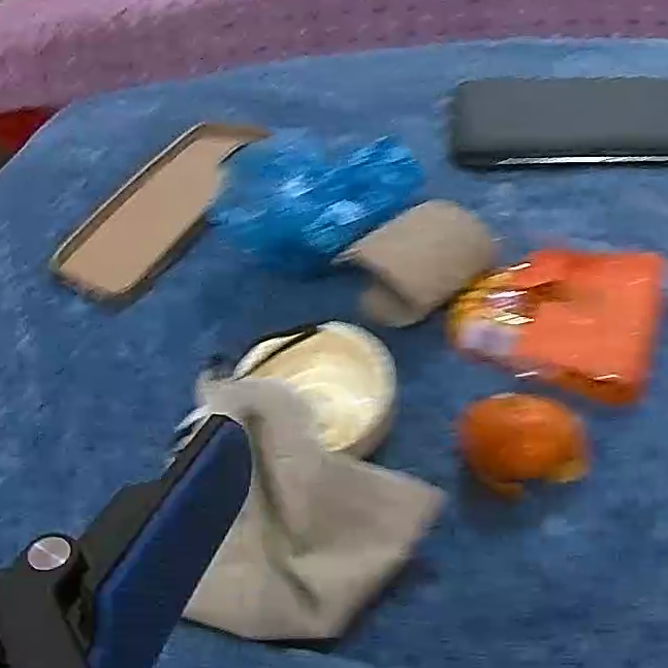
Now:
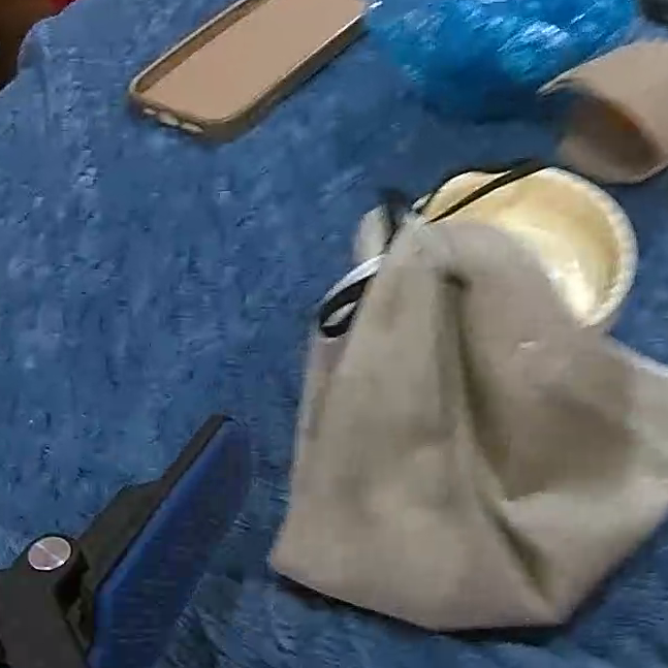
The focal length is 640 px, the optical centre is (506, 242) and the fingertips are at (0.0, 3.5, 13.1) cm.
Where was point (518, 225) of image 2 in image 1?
[321, 366]
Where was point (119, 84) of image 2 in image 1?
[43, 255]
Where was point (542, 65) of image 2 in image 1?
[339, 239]
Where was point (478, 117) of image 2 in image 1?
[304, 277]
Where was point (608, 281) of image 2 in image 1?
[376, 405]
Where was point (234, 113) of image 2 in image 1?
[130, 283]
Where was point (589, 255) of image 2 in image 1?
[368, 386]
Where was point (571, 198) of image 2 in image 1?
[352, 346]
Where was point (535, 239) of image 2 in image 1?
[330, 376]
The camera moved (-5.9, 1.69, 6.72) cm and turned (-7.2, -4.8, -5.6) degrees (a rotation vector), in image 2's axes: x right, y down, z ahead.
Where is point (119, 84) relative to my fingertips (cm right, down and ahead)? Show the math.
Match in image 1: (43, 255)
Lens distortion: too large to triangulate
Depth ≈ 24.7 cm
Right of the camera ≈ -17.7 cm
Down from the camera ≈ -7.2 cm
From the fingertips = (right, down, depth) − fingertips = (-17.7, -7.2, 24.7) − (0.0, 3.5, 13.1) = (-17.7, -10.7, 11.6) cm
Between the fingers? no
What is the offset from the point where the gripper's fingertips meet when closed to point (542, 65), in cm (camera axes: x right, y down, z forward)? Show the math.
Match in image 1: (339, 239)
Lens distortion: small
With the camera's turn undone = (339, 239) rotated by (7.2, 4.8, 5.6) degrees = (399, 145)
Disparity in x = 399 − 542 = -143 px
Pixels from centre = 399 − 506 = -107 px
Depth = (focal length × move right − pixels from centre × move ahead) ÷ disparity = (640 × (-5.9) − (-107) × 6.72) ÷ (-143) = (-3776 − (-719.04)) ÷ (-143) = -3056.96 ÷ (-143) = 21.4 cm
Right of the camera ≈ 1.3 cm
Down from the camera ≈ -6.1 cm
From the fingertips = (right, down, depth) − fingertips = (1.3, -6.1, 21.4) − (0.0, 3.5, 13.1) = (1.3, -9.6, 8.3) cm
Between the fingers? no
